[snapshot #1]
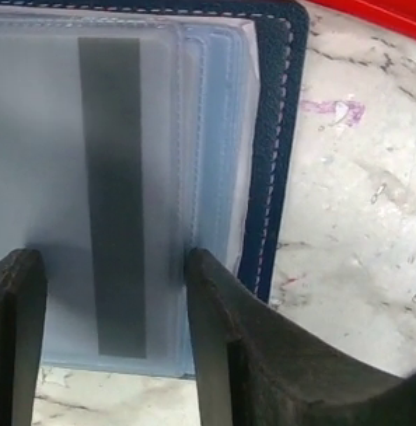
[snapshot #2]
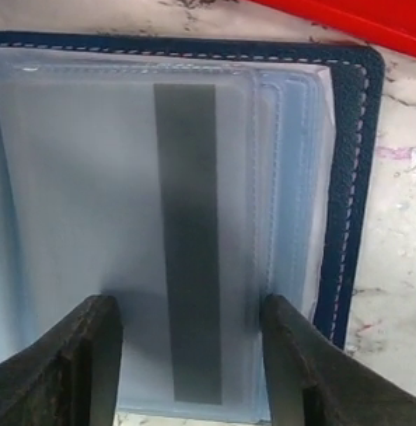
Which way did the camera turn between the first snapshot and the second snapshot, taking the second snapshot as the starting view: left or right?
right
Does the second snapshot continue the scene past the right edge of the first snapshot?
no
